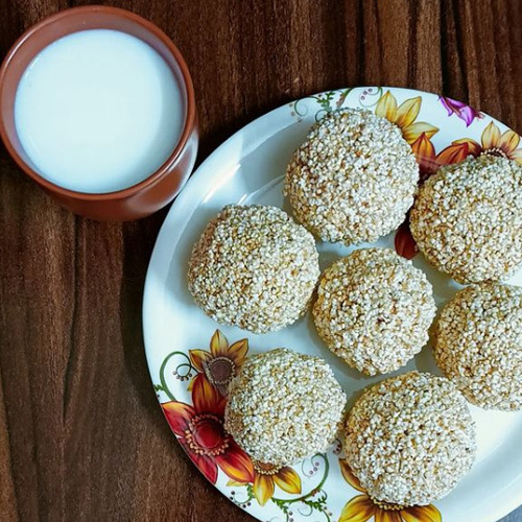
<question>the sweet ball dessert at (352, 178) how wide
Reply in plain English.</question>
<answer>Close to 5.3 cm.</answer>
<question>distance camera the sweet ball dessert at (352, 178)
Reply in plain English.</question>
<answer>Depth: 47.2 cm.</answer>
